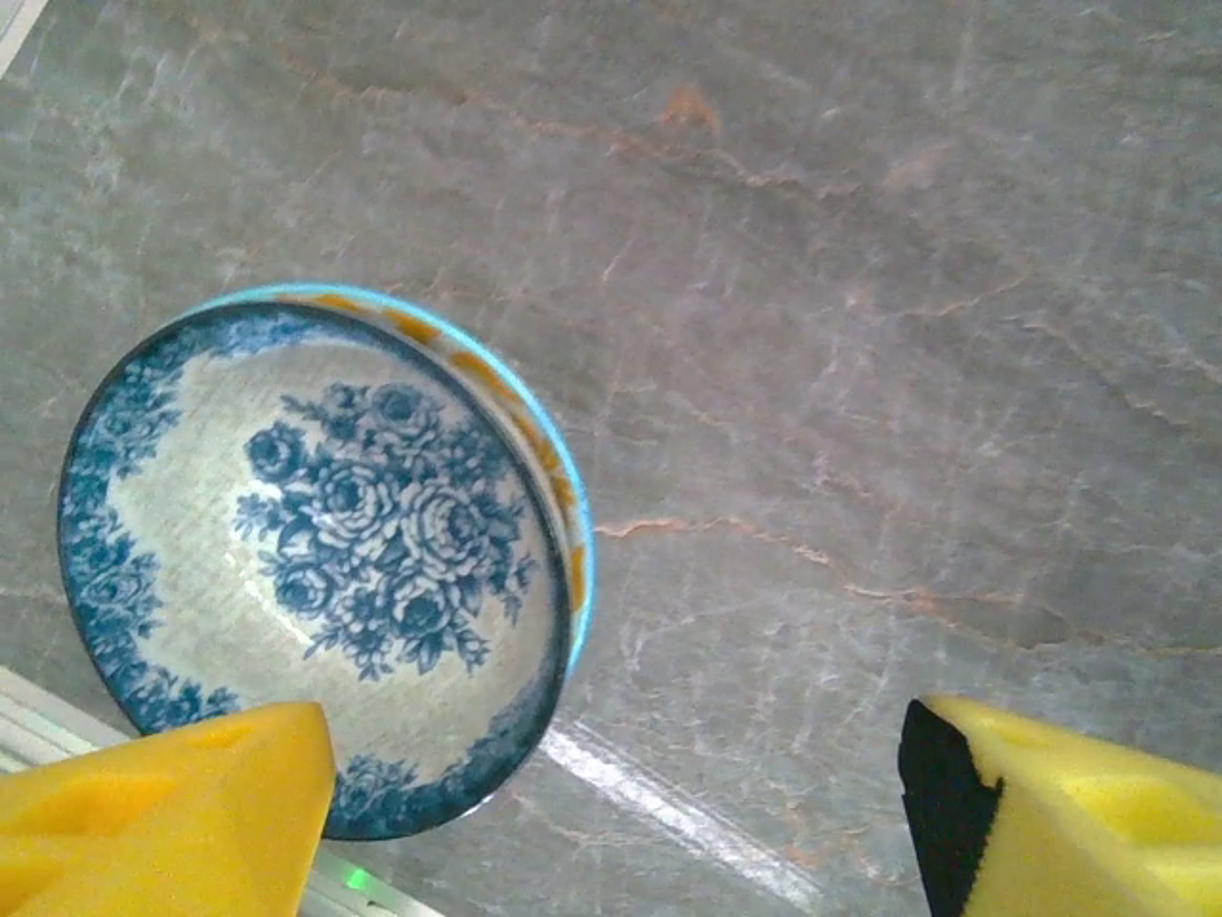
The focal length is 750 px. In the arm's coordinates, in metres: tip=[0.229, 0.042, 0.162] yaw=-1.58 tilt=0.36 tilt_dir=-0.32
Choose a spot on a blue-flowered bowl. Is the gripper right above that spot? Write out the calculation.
Blue-flowered bowl: at (316, 554)
Spot straight below the gripper: (582, 606)
Offset right in the image ≈ -0.068 m
Offset up in the image ≈ -0.001 m
Image right, in the arm's axes = (cos(yaw), sin(yaw)) = (cos(-1.58), sin(-1.58)) = (-0.009, -1.000)
Image up, in the arm's axes = (-sin(yaw), cos(yaw)) = (1.000, -0.009)
Move = offset right × image right + offset up × image up = -0.068 × (-0.009, -1.000) + (-0.001) × (1.000, -0.009) = (0.000, 0.068) m
Goal = tip + move = (0.229, 0.042) + (0.000, 0.068) = (0.229, 0.110) m
Distance to move = √(0.000² + 0.068²) = 0.068 m
Lined up (within 0.02 m)? 0.068 ≥ 0.02, so no
